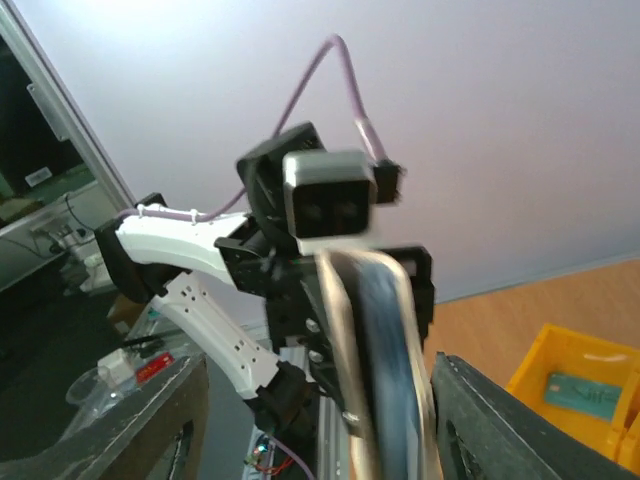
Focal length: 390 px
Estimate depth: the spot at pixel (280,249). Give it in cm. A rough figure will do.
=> Looks like 33 cm.
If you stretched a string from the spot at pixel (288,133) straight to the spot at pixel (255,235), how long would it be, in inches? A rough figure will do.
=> It comes to 4 in.
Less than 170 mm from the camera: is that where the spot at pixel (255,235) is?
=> No
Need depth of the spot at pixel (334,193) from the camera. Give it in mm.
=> 194 mm from the camera.
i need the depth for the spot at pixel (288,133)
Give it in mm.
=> Depth: 292 mm.
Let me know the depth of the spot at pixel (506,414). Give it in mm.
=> The spot at pixel (506,414) sits about 64 mm away.
